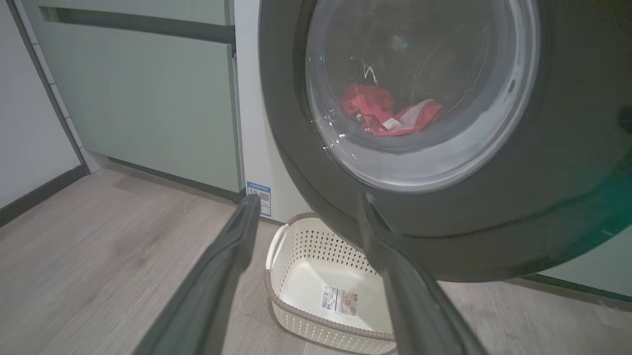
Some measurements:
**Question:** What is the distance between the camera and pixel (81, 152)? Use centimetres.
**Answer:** Somewhere near 82.0 cm.

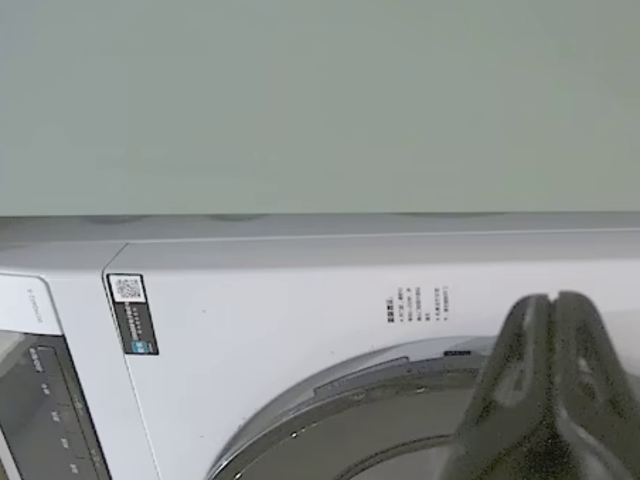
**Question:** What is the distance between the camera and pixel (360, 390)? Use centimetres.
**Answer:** Somewhere near 54.9 cm.

